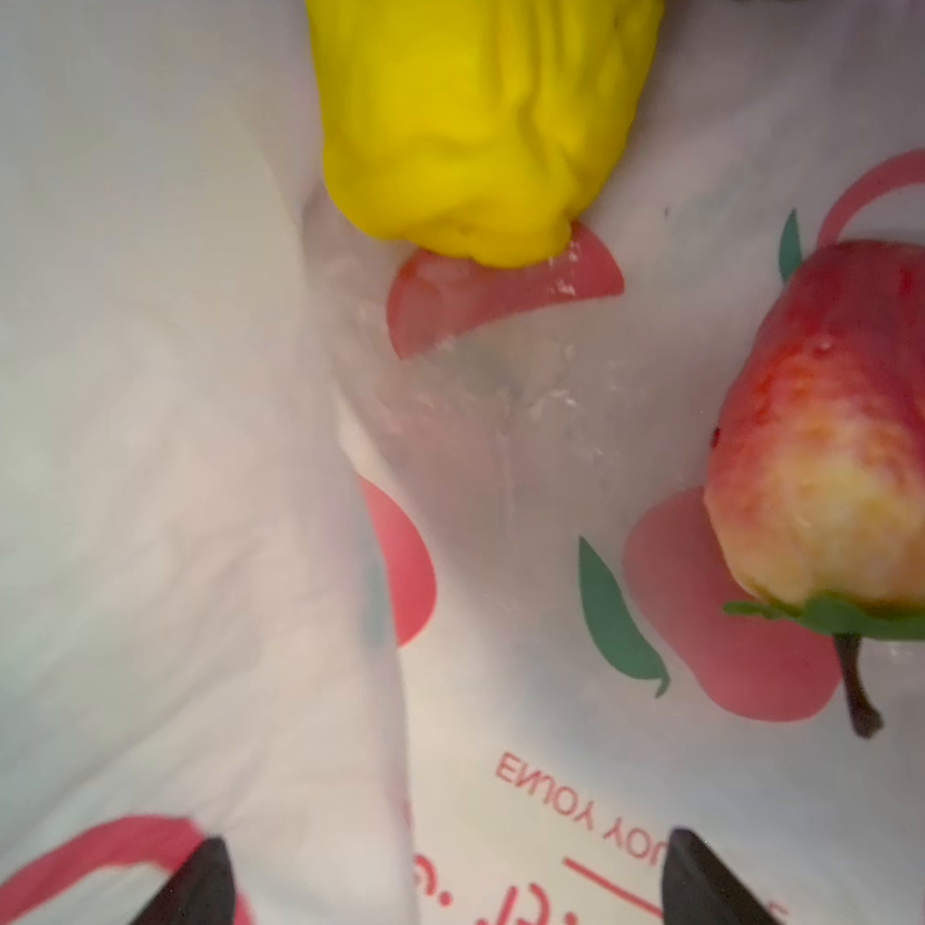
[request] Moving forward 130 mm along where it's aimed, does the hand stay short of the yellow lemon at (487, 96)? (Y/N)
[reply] N
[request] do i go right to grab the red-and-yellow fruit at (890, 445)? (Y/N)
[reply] Y
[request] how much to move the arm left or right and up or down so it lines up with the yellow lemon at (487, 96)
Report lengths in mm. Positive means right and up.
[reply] (9, 100)
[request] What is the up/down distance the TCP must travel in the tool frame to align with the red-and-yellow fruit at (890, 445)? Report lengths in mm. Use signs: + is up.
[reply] 48
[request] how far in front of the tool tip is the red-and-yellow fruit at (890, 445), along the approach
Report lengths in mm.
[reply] 40
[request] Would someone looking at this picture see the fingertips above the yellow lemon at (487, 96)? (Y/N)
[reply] N
